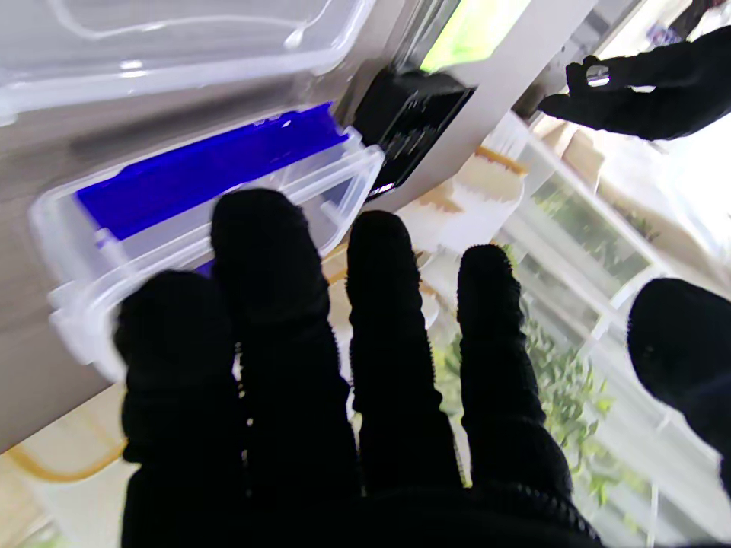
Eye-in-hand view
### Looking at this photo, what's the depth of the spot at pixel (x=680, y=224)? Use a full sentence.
From where the picture was taken, the spot at pixel (x=680, y=224) is about 184.7 cm away.

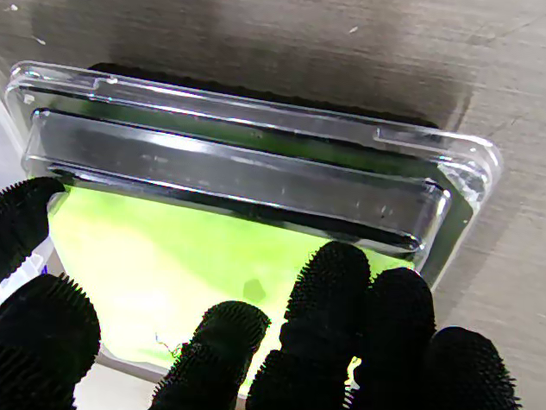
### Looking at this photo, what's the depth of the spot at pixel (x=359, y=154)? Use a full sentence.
From where the picture was taken, the spot at pixel (x=359, y=154) is about 13.2 cm away.

